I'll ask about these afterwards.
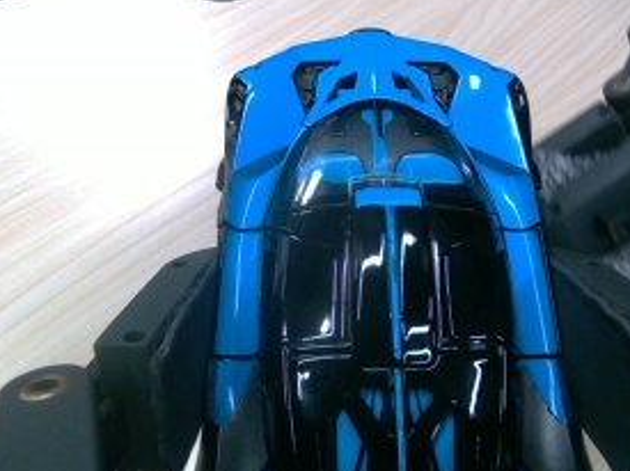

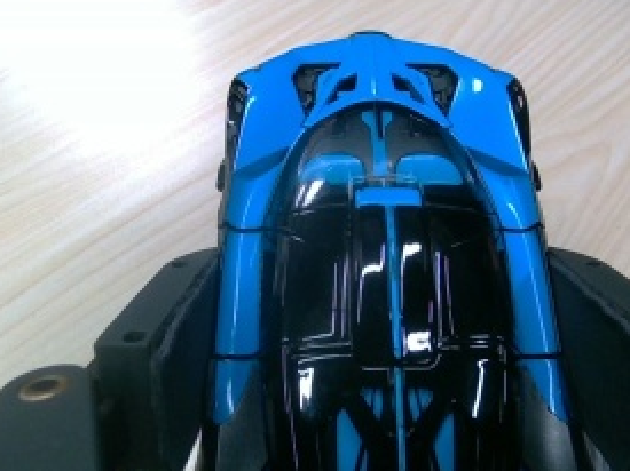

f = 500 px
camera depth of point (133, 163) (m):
0.257
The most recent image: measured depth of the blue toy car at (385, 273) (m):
0.079
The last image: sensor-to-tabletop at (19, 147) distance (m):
0.261
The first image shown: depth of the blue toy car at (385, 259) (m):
0.080
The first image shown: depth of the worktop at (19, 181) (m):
0.265
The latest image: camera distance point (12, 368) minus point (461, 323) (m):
0.121
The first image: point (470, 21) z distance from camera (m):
0.355
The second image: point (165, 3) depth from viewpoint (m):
0.333
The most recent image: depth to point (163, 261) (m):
0.227
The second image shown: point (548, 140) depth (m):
0.276
